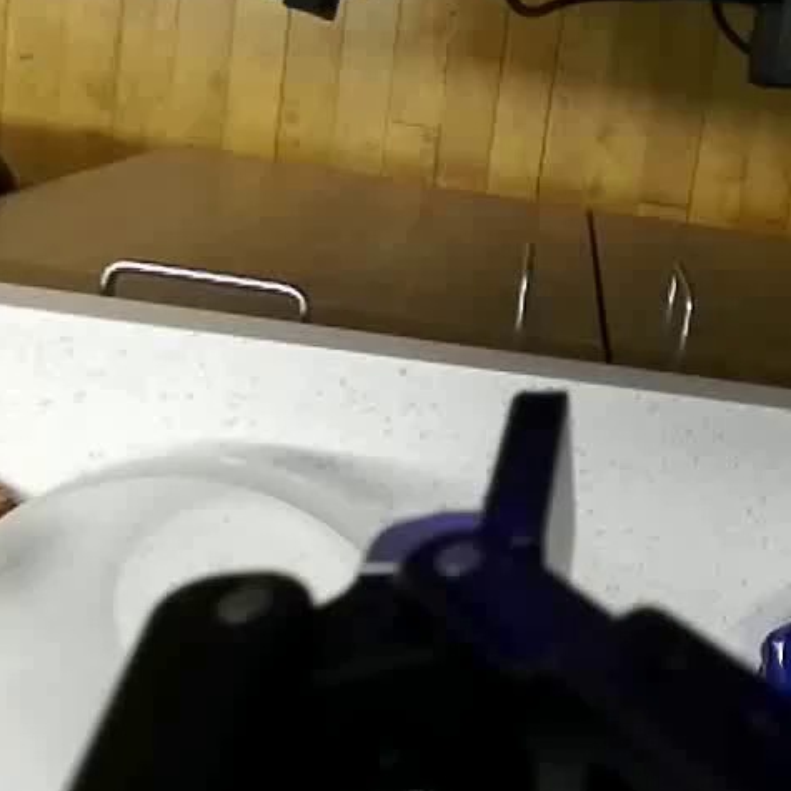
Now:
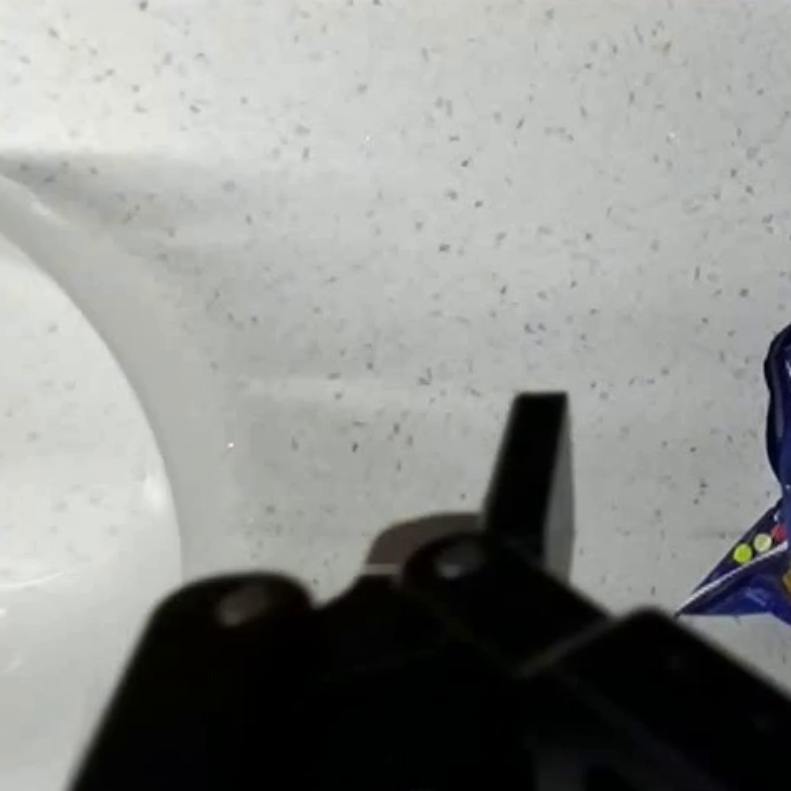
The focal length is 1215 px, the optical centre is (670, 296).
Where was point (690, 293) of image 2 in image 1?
[711, 578]
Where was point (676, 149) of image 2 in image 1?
[717, 493]
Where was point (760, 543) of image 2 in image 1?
hidden
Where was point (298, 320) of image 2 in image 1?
hidden
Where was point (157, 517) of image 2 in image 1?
hidden
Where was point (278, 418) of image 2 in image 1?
hidden
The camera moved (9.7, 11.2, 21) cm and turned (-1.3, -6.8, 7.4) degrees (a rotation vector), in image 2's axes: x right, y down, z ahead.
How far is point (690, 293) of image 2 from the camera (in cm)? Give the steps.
In image 1: (711, 578)
Lens distortion: small
Without the rotation = (711, 578) rotated by (1.3, 6.8, -7.4) degrees = (890, 536)
Shift in y = 536 − 293 = 243 px
Pixels from centre = 536 − 296 = 240 px
Depth = (focal length × move down − pixels from centre × move ahead) ÷ shift = (1215 × 11.2 − 240 × 21) ÷ 243 = (13608 − 5040) ÷ 243 = 8568 ÷ 243 = 35.3 cm
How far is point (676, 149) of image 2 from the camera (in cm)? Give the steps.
In image 1: (717, 493)
Lens distortion: small
Without the rotation = (717, 493) rotated by (1.3, 6.8, -7.4) degrees = (886, 450)
Shift in y = 450 − 149 = 301 px
Pixels from centre = 450 − 296 = 154 px
Depth = (focal length × move down − pixels from centre × move ahead) ÷ shift = (1215 × 11.2 − 154 × 21) ÷ 301 = (13608 − 3234) ÷ 301 = 10374 ÷ 301 = 34.5 cm
